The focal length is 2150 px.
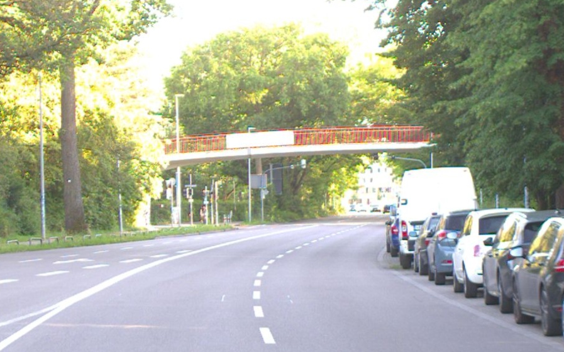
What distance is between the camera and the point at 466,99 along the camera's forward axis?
7203 centimetres

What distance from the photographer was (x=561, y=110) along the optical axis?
58117mm

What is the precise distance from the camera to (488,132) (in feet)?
217

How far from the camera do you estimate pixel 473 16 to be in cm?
7237

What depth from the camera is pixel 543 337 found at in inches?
1033

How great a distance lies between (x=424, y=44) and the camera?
238 ft
